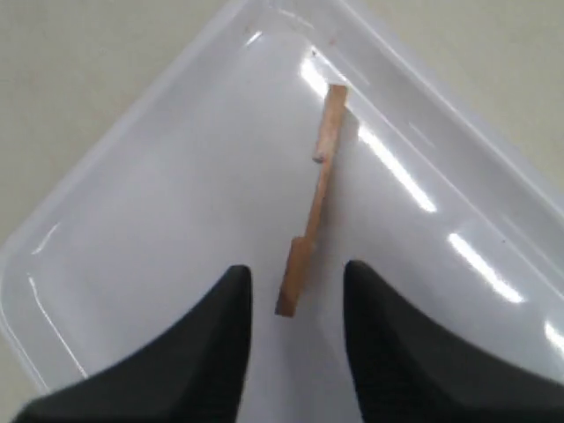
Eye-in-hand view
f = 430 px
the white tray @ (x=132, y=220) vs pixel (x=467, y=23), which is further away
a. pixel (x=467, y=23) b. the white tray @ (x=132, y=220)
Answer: b
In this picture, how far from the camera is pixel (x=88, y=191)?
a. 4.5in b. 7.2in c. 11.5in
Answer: b
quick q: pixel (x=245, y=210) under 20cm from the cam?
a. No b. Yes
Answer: b
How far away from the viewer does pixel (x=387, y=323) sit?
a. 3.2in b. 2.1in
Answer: a
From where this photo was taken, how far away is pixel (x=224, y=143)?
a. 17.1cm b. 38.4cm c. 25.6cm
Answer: a
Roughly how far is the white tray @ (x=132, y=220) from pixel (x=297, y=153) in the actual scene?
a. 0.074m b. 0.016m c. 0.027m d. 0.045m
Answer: a
